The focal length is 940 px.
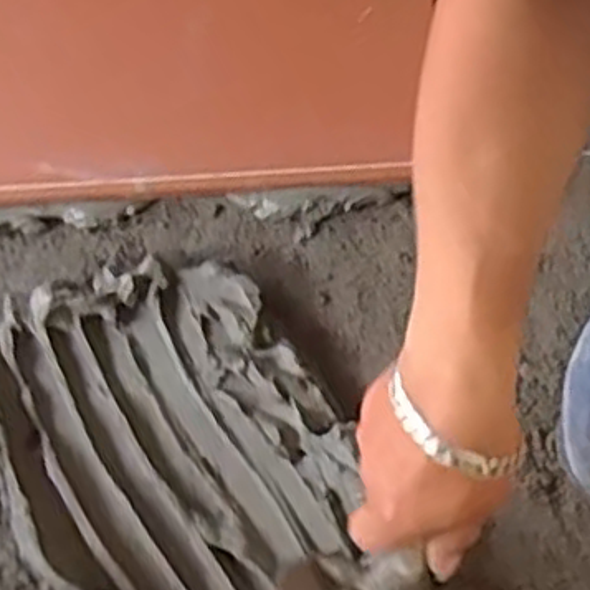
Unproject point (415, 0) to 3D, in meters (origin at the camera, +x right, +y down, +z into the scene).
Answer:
(0.097, -0.239, 0.742)

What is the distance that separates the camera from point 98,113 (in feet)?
2.450

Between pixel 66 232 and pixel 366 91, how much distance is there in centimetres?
25.2

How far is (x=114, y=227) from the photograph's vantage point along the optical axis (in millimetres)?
726

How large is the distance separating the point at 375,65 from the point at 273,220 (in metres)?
0.156

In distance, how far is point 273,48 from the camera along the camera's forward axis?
0.743m

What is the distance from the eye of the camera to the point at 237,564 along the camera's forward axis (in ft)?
2.055

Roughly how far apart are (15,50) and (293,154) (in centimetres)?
24.1

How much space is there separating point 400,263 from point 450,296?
241 mm

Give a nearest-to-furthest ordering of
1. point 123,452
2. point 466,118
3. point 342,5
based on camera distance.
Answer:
point 466,118 < point 123,452 < point 342,5

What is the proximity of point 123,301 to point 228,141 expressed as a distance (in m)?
0.153

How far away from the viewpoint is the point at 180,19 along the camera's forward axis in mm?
759

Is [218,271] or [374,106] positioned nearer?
[218,271]

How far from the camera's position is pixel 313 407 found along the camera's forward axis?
0.645 metres

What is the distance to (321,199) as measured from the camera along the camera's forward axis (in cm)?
69.3

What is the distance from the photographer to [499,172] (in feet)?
1.375

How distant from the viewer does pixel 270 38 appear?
744 millimetres

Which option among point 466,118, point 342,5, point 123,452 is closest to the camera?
point 466,118

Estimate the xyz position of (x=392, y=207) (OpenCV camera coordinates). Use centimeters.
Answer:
(7.2, -6.5, 69.1)

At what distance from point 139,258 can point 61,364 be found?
0.296 ft

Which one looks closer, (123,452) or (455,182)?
(455,182)

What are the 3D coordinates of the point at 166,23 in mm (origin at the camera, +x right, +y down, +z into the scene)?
(-102, -218, 761)
